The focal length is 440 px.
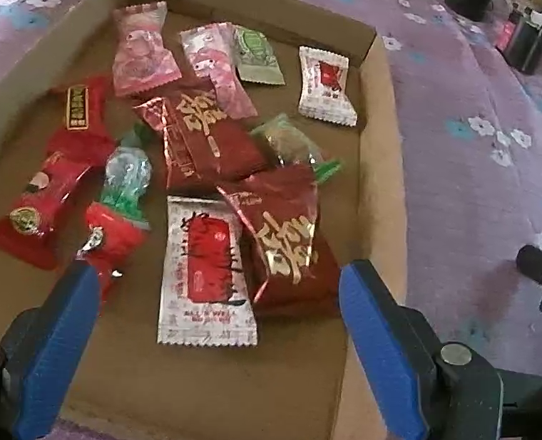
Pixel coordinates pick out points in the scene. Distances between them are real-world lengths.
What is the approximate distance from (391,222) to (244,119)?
10.1 cm

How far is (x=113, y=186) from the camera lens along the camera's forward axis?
190 mm

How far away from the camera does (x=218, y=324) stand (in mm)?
175

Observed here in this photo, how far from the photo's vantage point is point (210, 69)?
25.3 centimetres

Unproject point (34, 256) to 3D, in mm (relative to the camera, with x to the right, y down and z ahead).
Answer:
(-102, 19, 172)

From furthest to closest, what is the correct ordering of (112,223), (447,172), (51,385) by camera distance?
(447,172), (112,223), (51,385)

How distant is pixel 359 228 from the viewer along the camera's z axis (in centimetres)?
23.5

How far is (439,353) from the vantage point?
0.08 meters

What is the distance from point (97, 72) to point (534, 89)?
17.03 inches

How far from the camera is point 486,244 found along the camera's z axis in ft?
0.85

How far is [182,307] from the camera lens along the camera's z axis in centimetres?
17.6

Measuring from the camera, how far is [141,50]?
253 millimetres

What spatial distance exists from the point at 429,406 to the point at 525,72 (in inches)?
18.73

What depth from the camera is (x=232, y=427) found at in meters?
0.16

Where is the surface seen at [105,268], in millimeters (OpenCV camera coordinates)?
(-67, 21, 170)

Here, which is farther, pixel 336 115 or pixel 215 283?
pixel 336 115

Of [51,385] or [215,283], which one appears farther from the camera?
[215,283]

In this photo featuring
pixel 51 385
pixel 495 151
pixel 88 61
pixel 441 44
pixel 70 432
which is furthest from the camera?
pixel 441 44

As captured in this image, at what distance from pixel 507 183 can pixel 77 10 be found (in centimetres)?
32.9

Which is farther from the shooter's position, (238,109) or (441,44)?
(441,44)

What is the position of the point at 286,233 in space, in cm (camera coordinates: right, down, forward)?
(0.7, 0.6, 19.5)

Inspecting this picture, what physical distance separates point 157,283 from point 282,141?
0.10 m

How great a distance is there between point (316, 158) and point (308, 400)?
125 millimetres
